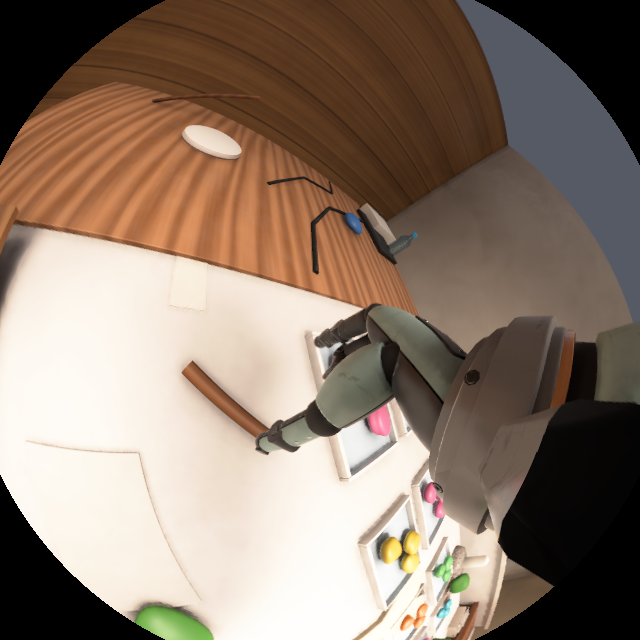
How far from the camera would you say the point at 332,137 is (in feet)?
3.840

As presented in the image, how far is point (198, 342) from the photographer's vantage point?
231 millimetres

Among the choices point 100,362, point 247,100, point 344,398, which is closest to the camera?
point 344,398

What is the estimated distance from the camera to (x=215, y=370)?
23.3cm

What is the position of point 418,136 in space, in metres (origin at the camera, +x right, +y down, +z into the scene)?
(0.817, -1.523, 1.178)

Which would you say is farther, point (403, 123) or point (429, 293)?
point (429, 293)

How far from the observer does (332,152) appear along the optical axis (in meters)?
1.295

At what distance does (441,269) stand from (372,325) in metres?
1.981

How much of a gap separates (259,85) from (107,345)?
5.109ft

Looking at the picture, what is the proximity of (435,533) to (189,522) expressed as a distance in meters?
0.688

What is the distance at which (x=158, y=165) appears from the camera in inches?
10.01

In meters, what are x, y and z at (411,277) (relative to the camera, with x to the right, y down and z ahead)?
(0.879, -0.408, 1.903)

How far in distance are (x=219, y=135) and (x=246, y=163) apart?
132 mm

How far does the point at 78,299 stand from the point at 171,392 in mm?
158

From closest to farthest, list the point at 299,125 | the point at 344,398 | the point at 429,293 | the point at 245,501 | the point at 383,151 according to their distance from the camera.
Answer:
1. the point at 344,398
2. the point at 245,501
3. the point at 299,125
4. the point at 383,151
5. the point at 429,293

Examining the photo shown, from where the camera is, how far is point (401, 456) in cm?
42.0

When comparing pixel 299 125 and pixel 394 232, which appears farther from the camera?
pixel 394 232

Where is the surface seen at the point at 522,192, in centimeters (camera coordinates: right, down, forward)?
(187.9, -118.3, 108.2)

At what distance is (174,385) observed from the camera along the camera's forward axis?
7.41 inches

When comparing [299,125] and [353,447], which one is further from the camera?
[299,125]

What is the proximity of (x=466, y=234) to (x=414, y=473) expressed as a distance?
1.951m

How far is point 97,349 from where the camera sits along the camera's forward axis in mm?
133

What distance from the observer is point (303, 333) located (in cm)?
37.4
